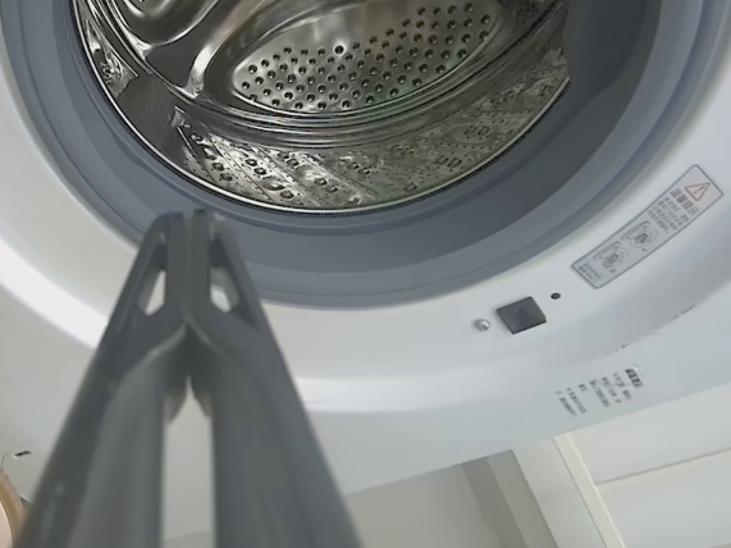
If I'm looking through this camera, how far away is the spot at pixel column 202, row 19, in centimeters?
Its depth is about 65.7cm.
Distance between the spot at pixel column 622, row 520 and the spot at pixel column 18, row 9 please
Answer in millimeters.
It comes to 2068mm.
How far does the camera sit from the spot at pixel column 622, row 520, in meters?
It's about 1.997m away.
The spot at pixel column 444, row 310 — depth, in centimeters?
Estimated at 42.6cm.
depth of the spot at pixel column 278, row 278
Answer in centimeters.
Its depth is about 40.0cm.
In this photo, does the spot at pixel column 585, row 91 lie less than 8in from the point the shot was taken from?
No.
